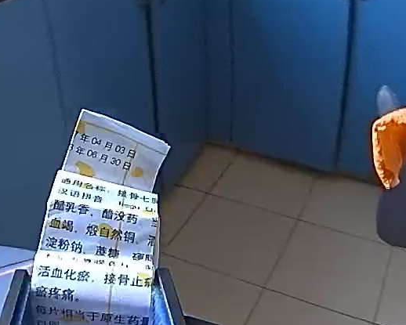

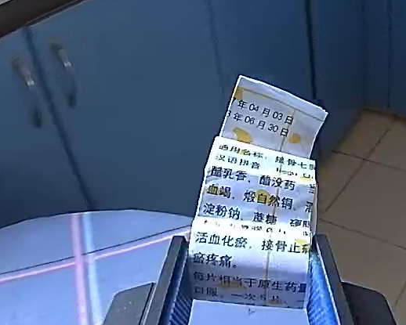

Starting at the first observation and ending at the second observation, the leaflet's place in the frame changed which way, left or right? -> Right
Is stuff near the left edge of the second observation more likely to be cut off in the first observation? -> Yes
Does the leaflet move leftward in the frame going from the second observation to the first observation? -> Yes
